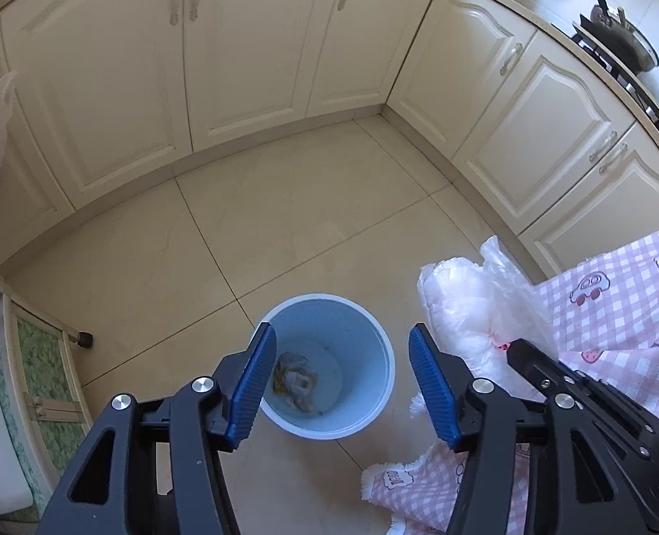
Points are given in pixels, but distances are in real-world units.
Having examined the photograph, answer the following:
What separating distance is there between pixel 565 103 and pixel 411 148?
27.33 inches

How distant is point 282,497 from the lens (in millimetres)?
527

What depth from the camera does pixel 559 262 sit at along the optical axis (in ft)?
2.746

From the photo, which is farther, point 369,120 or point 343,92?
point 369,120

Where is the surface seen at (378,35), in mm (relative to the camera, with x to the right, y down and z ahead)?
(159, -792, 764)

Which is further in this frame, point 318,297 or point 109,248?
point 109,248

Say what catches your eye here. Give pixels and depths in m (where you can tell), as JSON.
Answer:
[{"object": "light blue waste bin", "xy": [380, 350], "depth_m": 0.495}, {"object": "pan", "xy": [622, 37]}]

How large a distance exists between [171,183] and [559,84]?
126.2 centimetres

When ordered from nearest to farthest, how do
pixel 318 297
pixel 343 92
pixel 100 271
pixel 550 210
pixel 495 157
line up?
pixel 318 297, pixel 100 271, pixel 550 210, pixel 495 157, pixel 343 92

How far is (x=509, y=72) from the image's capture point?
654 millimetres

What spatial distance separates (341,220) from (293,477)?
2.423 ft

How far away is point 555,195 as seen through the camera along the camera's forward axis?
2.447 feet

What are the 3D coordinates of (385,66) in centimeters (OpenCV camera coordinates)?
(21.1, -77.9, 92.9)

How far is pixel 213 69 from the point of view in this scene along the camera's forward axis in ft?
1.935

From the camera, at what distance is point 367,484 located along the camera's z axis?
1.512ft

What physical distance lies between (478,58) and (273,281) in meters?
0.989

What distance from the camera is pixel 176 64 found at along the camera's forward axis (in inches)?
20.04

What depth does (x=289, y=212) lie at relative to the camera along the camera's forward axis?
2.860 ft
